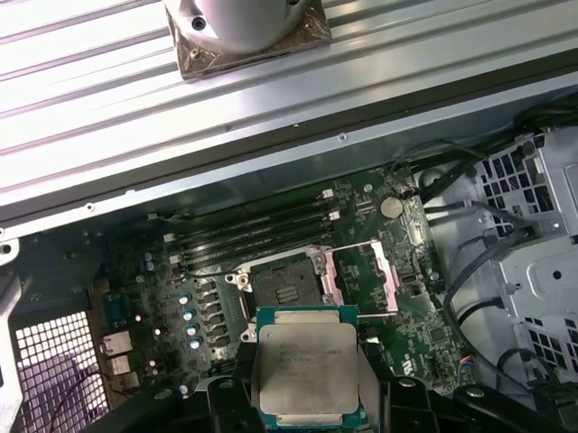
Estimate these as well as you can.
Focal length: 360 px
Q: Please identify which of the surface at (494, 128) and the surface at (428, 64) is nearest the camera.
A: the surface at (494, 128)
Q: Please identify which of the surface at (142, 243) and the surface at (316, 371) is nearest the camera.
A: the surface at (316, 371)
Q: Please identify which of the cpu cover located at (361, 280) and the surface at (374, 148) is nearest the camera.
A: the surface at (374, 148)
